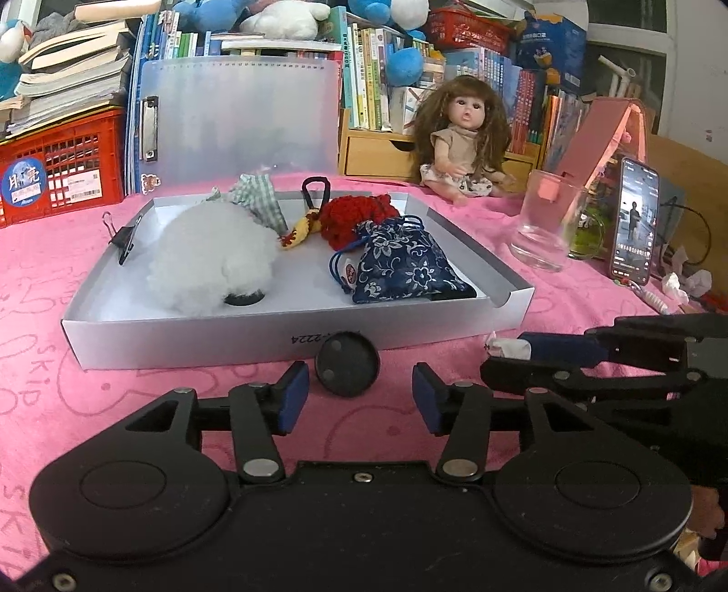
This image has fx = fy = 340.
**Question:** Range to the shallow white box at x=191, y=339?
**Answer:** 156 mm

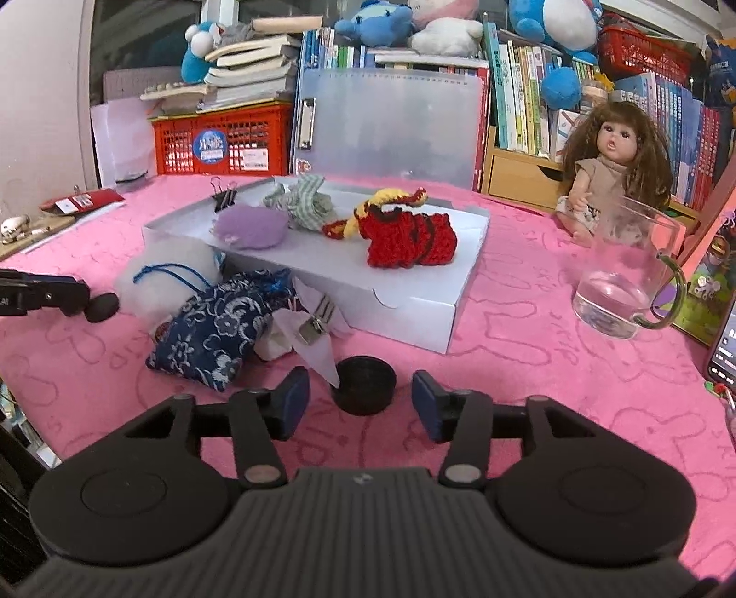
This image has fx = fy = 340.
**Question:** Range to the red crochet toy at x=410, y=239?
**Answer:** 271 mm

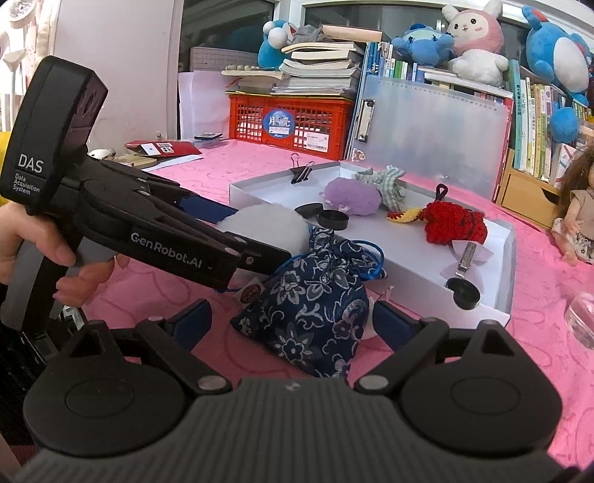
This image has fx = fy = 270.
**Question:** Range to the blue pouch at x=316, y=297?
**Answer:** 148 mm

